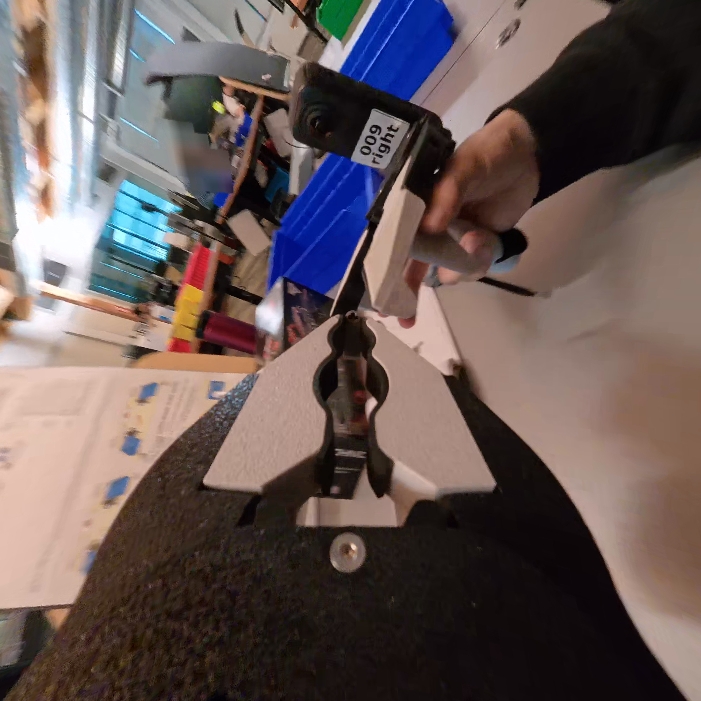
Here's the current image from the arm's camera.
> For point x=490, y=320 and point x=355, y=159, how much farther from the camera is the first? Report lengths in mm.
My estimate is 89 mm.
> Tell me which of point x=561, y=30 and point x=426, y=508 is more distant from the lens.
Point x=561, y=30 is more distant.
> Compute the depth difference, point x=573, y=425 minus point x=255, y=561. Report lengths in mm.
Point x=573, y=425 is 188 mm farther back.
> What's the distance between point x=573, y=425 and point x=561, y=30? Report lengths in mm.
I'd say 464 mm.
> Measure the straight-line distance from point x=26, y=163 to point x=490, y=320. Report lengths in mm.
5410 mm or so.
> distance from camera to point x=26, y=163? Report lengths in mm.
Its depth is about 3402 mm.
